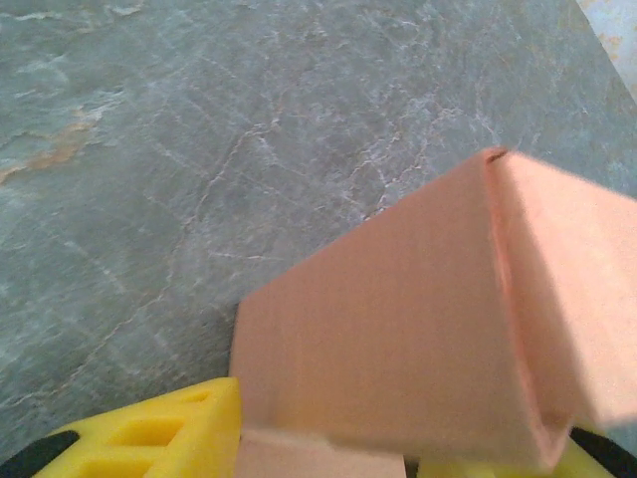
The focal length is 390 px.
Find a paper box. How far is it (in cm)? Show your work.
Pixel: (463, 328)
Edge pixels: (428, 454), (451, 171)
Size in pixels = sqrt((451 - 428)^2 + (454 - 171)^2) = 284 px
Real size: about 4.5 cm
Depth = focal length * real size / size in pixels = 390 * 4.5 / 284 = 6.2 cm
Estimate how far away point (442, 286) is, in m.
0.062
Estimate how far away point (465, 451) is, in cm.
5.5
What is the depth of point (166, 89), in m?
0.147
